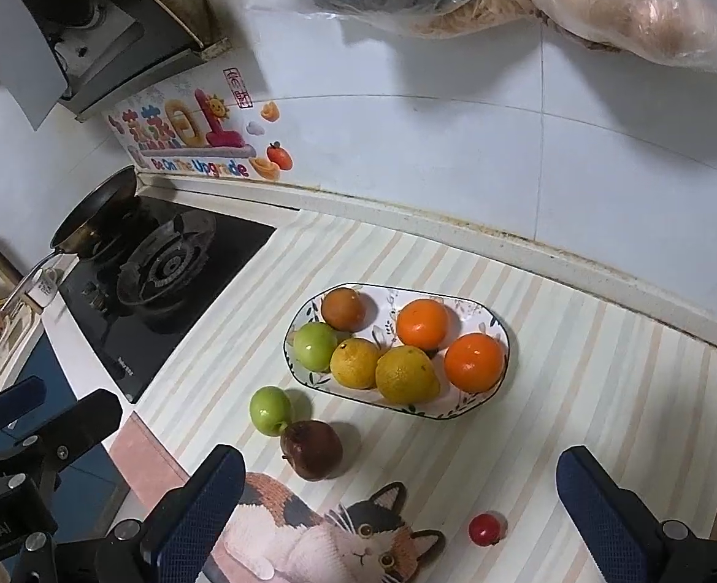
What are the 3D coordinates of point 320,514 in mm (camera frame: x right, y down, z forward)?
(-45, 227, 342)

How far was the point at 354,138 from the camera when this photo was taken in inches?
19.31

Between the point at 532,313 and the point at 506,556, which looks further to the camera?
the point at 532,313

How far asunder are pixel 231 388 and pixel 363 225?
31.9 cm

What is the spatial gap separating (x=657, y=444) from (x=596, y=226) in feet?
0.820

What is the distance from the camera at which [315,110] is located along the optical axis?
487mm

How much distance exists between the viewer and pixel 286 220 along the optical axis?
677mm

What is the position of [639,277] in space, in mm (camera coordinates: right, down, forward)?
(331, -28, 363)

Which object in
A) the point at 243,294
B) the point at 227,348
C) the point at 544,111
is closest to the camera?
the point at 544,111

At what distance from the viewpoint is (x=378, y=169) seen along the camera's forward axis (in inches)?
20.17

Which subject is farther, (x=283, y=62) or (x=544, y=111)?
(x=283, y=62)

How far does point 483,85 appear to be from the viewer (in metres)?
0.324

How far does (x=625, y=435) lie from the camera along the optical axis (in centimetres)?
30.0

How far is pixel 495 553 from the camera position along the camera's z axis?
0.891 feet

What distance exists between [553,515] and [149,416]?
0.542 meters

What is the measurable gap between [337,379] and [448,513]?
0.180 metres

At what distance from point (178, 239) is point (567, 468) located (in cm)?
77.3

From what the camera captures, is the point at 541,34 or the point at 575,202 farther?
the point at 575,202

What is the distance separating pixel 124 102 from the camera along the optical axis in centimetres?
75.7

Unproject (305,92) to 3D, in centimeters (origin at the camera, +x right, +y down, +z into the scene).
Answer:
(-7.7, -27.3, 46.6)

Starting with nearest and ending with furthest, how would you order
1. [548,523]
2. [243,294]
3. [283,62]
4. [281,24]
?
[548,523] < [281,24] < [283,62] < [243,294]

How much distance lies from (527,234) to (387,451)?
31.0 centimetres

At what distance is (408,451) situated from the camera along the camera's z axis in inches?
14.27
